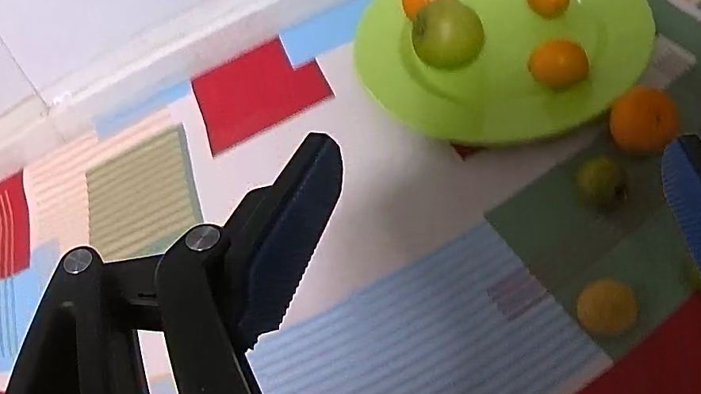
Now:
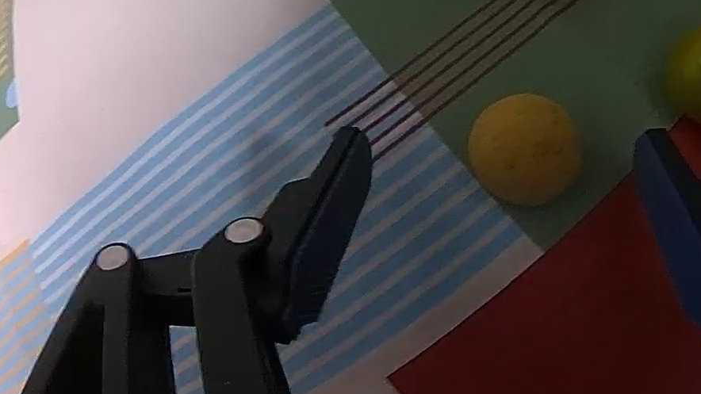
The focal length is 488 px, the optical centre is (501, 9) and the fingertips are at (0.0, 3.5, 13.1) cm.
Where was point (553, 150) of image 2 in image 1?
[622, 307]
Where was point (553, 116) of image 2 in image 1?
[623, 291]
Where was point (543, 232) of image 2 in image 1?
[615, 351]
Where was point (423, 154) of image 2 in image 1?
[548, 310]
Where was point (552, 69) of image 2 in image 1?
[624, 267]
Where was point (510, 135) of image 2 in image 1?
[598, 300]
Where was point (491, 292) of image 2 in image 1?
[584, 384]
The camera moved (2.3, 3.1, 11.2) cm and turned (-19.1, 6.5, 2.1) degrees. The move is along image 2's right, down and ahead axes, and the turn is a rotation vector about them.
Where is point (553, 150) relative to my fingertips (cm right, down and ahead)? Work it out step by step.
In image 1: (622, 307)
Lens distortion: too large to triangulate
Depth ≈ 11.4 cm
Right of the camera = (x − centre x) × depth / focal length = (553 − 501) × 11.4 / 488 = 1.2 cm
Down from the camera = (y − centre y) × depth / focal length = (150 − 9) × 11.4 / 488 = 3.3 cm
From the fingertips = (right, down, depth) − fingertips = (1.2, 3.3, 11.4) − (0.0, 3.5, 13.1) = (1.2, -0.2, -1.7) cm
Between the fingers? yes
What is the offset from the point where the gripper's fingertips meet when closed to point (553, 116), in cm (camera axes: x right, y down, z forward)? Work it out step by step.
In image 1: (623, 291)
Lens distortion: too large to triangulate
Depth ≈ 11.8 cm
Right of the camera = (x − centre x) × depth / focal length = (553 − 501) × 11.8 / 488 = 1.3 cm
Down from the camera = (y − centre y) × depth / focal length = (116 − 9) × 11.8 / 488 = 2.6 cm
From the fingertips = (right, down, depth) − fingertips = (1.3, 2.6, 11.8) − (0.0, 3.5, 13.1) = (1.3, -0.9, -1.3) cm
Between the fingers? maybe
